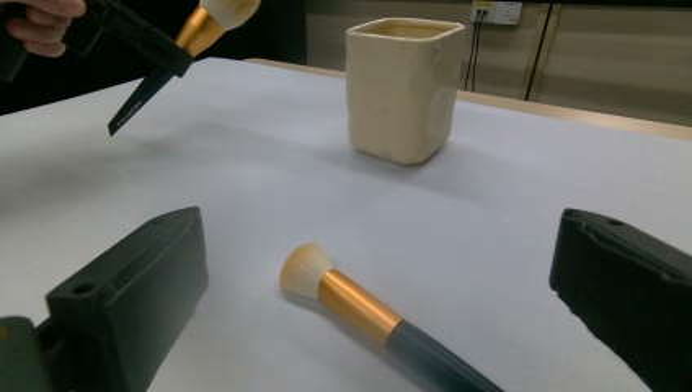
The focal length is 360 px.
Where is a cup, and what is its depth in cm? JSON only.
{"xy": [403, 87], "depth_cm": 27.3}
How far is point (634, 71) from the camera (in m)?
1.183
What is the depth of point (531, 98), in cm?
139.6
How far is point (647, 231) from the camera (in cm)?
23.8
